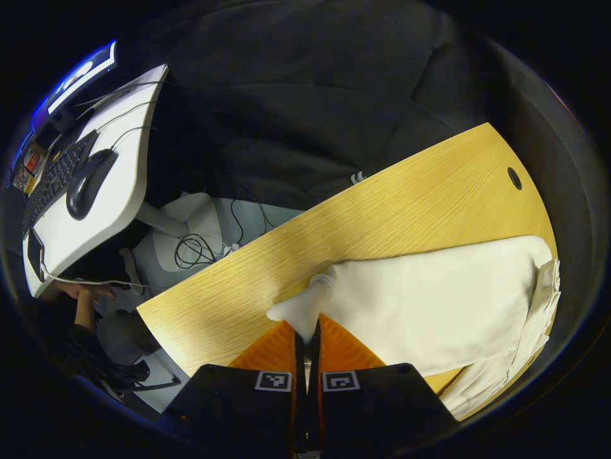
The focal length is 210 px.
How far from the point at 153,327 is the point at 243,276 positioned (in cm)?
12.6

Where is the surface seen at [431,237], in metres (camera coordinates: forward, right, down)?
(0.177, 0.127, 0.008)

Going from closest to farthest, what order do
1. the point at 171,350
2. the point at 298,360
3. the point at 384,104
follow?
the point at 298,360 → the point at 171,350 → the point at 384,104

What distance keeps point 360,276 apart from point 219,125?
760 millimetres

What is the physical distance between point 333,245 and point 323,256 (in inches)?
0.54

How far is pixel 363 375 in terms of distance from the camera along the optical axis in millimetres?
62

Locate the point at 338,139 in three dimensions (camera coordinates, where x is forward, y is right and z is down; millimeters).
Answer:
(697, 124, -386)

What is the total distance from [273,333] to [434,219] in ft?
0.62

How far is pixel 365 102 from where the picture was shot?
0.48 meters

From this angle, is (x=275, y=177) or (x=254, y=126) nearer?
(x=254, y=126)

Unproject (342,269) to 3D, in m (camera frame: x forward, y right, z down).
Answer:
(0.163, 0.031, 0.037)

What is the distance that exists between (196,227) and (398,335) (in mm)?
992

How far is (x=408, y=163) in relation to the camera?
19.7 cm

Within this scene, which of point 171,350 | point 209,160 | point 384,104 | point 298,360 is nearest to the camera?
point 298,360

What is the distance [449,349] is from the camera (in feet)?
0.47

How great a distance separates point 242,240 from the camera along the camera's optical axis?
0.94 metres

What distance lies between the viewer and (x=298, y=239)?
170 mm

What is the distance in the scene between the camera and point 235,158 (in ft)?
2.66

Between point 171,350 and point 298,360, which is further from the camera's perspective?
point 171,350

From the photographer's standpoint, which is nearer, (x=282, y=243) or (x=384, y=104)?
(x=282, y=243)

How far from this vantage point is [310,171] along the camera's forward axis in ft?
2.91

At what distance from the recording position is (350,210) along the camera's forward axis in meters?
0.18

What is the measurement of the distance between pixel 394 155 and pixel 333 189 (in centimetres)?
35.1
